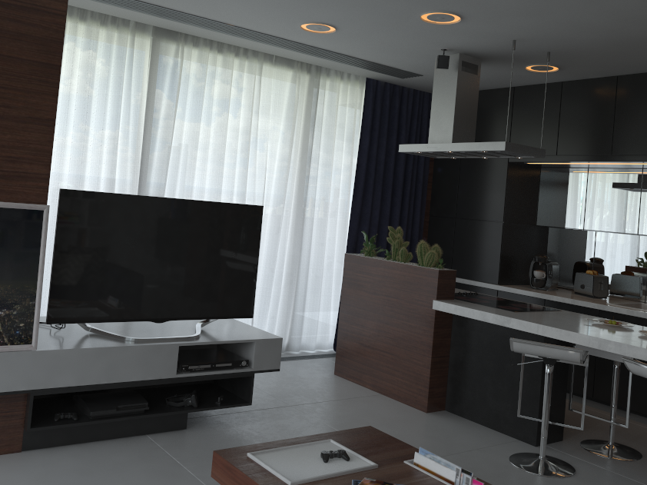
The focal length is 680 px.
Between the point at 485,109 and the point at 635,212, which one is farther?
the point at 485,109

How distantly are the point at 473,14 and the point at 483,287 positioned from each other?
9.62 ft

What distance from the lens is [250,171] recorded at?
570 centimetres

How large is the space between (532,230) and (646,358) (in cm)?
301

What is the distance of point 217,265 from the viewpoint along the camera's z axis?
411 centimetres

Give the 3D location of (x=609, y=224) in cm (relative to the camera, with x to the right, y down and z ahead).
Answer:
(244, -15, 576)

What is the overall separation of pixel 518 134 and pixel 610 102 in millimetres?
892

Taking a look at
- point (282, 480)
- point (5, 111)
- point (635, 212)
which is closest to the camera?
point (282, 480)

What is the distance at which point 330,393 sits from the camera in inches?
194

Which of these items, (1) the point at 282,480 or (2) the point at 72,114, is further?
(2) the point at 72,114

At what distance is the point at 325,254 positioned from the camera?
20.6 ft

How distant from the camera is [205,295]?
13.4 ft

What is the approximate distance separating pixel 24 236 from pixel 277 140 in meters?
2.85

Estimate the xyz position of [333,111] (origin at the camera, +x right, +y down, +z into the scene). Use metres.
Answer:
(0.09, -1.19, 6.09)

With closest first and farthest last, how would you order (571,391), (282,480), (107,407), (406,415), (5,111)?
(282,480) < (5,111) < (107,407) < (571,391) < (406,415)

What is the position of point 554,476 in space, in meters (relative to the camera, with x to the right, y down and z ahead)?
(1.23, 1.23, 3.71)

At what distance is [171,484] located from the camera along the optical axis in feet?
10.5

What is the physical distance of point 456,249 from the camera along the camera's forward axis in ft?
21.4

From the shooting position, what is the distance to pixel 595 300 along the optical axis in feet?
18.0

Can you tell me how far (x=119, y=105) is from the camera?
16.3 ft

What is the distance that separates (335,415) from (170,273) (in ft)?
4.67

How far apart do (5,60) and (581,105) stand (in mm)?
4291

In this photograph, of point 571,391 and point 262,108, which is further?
point 262,108
